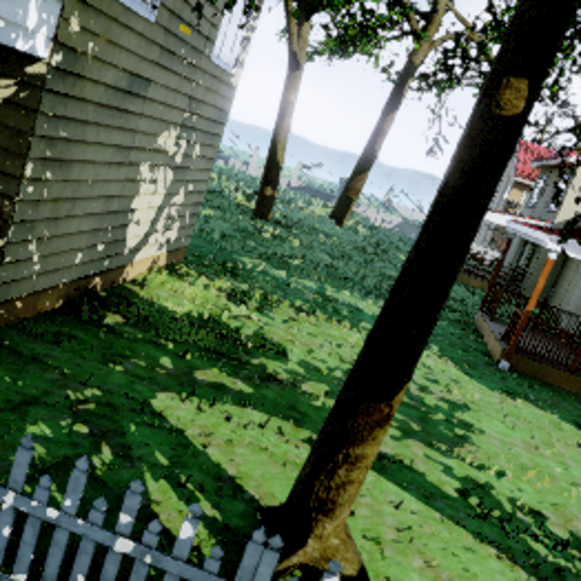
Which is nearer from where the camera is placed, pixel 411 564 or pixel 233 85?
pixel 411 564

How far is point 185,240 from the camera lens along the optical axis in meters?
15.5

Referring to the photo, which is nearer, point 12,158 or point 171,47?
point 12,158

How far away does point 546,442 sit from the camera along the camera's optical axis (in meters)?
11.8

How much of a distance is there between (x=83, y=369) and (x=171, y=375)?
4.05 ft

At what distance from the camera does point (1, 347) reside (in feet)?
25.9

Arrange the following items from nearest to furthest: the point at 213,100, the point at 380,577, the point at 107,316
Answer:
the point at 380,577 → the point at 107,316 → the point at 213,100

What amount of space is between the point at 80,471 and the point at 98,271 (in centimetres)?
716

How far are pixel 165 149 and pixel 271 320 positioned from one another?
3.69 meters

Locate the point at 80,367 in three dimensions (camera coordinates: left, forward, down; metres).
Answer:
(2.45, 8.11, 0.90)

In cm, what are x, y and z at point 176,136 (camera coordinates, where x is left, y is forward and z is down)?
(202, 1243, -266)

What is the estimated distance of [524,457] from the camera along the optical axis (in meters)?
10.5

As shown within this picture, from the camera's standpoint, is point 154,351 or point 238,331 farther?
point 238,331

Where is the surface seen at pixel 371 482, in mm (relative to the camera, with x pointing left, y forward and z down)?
(-874, 7778, 2131)

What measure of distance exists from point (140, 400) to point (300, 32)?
2227cm

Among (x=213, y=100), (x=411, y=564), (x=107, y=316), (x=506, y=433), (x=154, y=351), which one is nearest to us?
(x=411, y=564)

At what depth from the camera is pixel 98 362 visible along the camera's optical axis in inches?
336

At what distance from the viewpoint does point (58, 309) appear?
32.0ft

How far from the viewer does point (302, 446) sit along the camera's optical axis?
807 centimetres

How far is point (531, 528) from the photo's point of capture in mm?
8139

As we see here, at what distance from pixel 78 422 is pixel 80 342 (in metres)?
2.29

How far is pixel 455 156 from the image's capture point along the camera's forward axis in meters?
5.09

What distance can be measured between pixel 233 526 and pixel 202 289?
833cm
